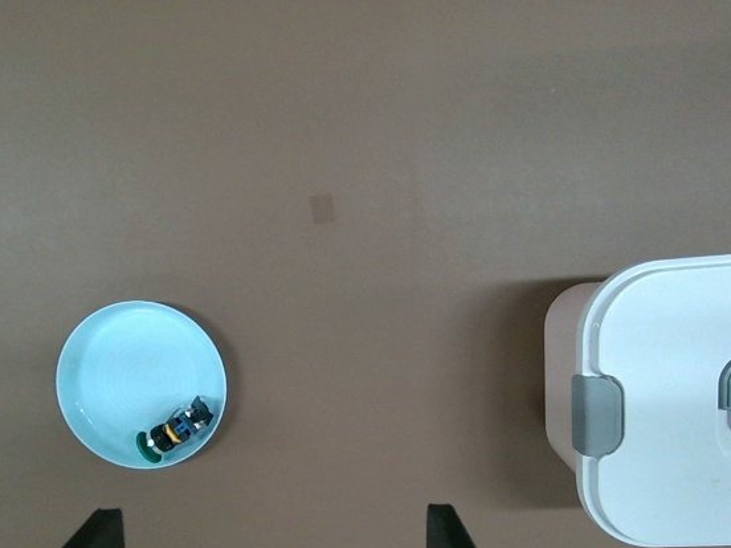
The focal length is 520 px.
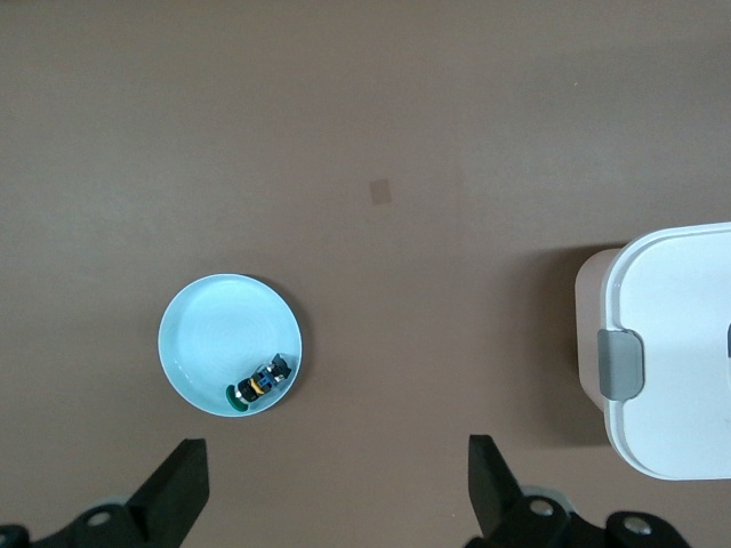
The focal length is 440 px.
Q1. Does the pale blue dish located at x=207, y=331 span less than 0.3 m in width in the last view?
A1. yes

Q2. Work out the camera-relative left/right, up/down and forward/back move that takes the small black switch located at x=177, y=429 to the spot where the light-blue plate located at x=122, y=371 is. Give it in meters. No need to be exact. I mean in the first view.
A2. 0.07 m left, then 0.06 m up, then 0.03 m forward

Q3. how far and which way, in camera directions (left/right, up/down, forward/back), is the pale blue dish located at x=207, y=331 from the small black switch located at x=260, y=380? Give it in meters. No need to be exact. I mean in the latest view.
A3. 0.08 m left, then 0.06 m up, then 0.04 m forward

